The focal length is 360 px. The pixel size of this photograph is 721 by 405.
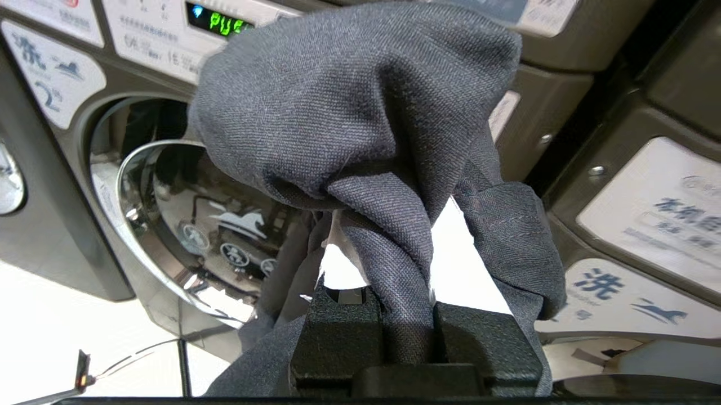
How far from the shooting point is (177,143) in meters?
0.476

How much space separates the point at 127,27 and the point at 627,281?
0.554 m

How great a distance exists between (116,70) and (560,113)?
46.1cm

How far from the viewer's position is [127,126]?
479 millimetres

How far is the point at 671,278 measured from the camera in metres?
0.331

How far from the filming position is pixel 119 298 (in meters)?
1.029

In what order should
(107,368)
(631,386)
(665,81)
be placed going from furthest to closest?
(107,368), (631,386), (665,81)

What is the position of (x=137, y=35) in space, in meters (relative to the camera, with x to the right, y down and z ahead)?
(-0.224, -0.164, 0.359)

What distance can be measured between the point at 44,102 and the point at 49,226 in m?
0.445

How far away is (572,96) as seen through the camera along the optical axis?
30.2cm

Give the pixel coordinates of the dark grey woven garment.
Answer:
(360,113)

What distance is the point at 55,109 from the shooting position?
0.496 metres

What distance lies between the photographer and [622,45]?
0.960 ft

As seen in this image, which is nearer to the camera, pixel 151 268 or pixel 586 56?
pixel 586 56

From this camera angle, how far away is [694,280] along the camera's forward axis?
323 mm

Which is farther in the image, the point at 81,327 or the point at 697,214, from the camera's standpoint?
the point at 81,327

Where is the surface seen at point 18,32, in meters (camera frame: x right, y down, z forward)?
(-0.401, -0.196, 0.421)

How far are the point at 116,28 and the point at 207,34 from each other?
0.110 metres
